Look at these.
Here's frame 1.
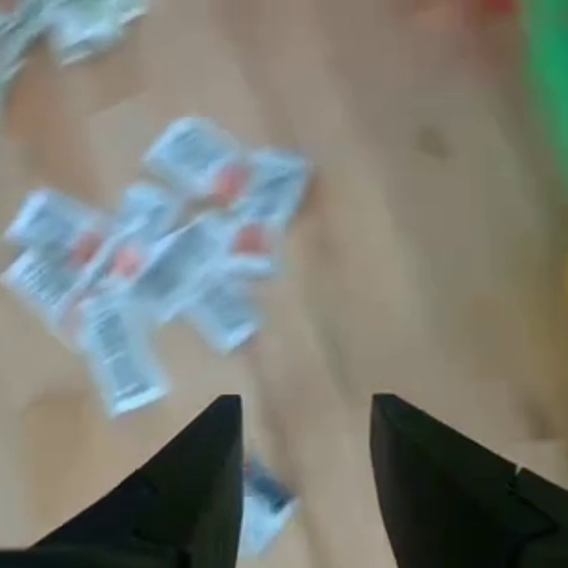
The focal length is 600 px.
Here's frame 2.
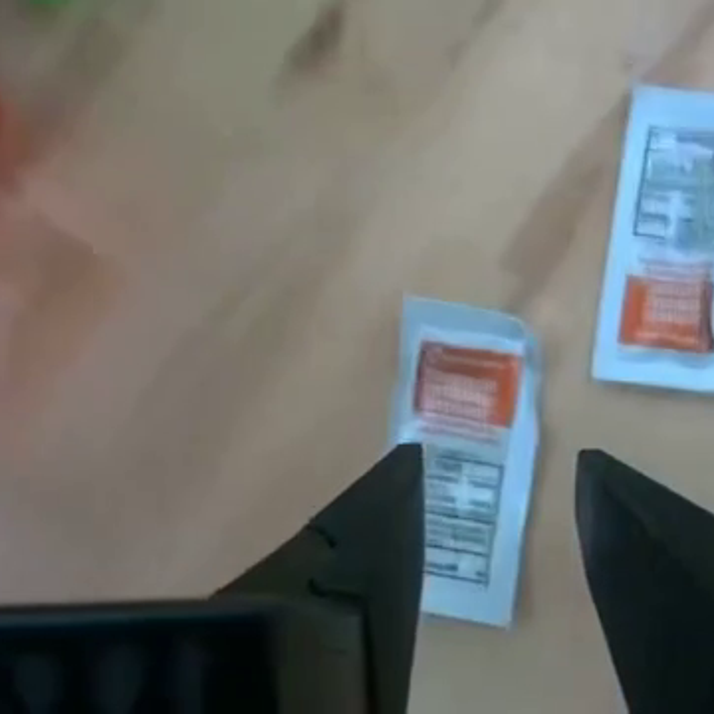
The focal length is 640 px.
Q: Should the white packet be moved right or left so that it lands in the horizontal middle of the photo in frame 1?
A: right
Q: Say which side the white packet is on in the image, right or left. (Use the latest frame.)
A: right
